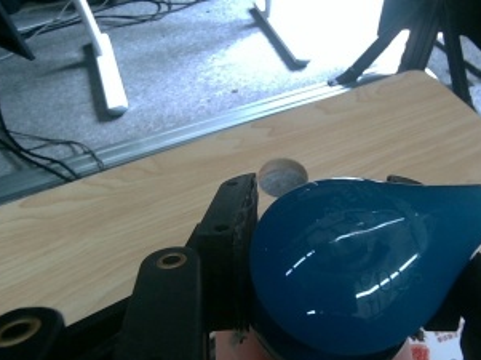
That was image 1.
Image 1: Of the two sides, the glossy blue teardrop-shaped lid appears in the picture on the right.
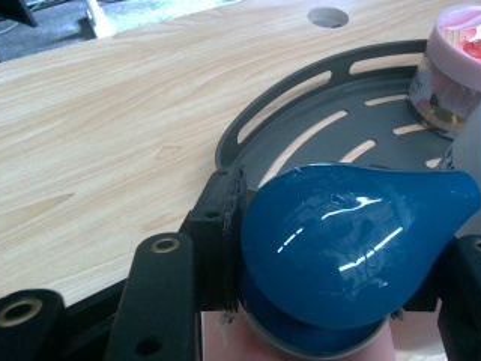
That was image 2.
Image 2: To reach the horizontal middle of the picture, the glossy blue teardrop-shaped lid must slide left.
